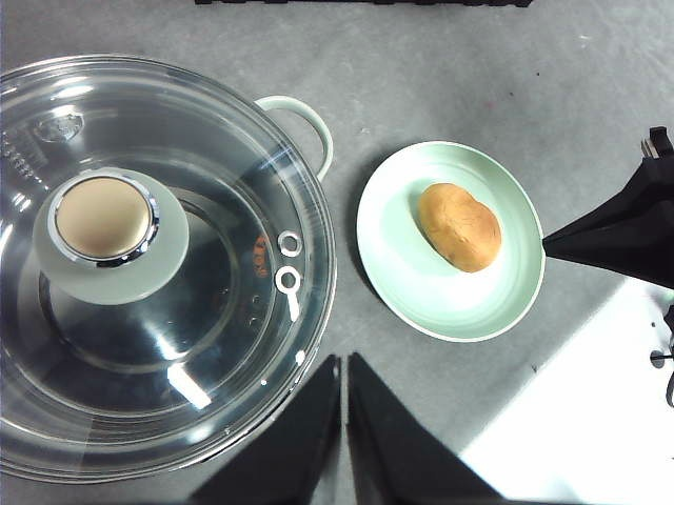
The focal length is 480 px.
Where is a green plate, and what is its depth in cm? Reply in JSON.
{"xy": [450, 304], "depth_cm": 47.7}
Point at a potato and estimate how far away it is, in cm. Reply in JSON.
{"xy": [459, 225], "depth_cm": 45.3}
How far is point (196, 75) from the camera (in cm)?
30.3
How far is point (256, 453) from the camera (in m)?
0.079
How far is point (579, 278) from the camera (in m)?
0.531
